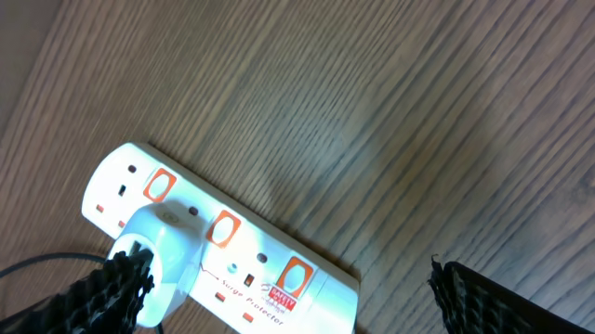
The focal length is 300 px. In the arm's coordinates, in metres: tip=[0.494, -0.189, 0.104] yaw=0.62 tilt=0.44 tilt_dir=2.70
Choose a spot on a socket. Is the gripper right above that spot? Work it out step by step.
Socket: pixel (270, 286)
Going straight down, the gripper lands at: (331, 210)
Gap right in the picture ≈ -0.035 m
Gap up in the picture ≈ -0.045 m
Picture right, in the arm's axes = (cos(yaw), sin(yaw)) = (cos(0.62), sin(0.62)) = (0.814, 0.581)
Picture up, in the arm's axes = (-sin(yaw), cos(yaw)) = (-0.581, 0.814)
Move = gap right × picture right + gap up × picture up = -0.035 × (0.814, 0.581) + (-0.045) × (-0.581, 0.814) = (-0.002, -0.057) m
Goal = tip + move = (0.494, -0.189) + (-0.002, -0.057) = (0.492, -0.246) m
Distance to move = √((-0.002)² + (-0.057)²) = 0.057 m
Lined up (within 0.02 m)? 0.057 ≥ 0.02, so no
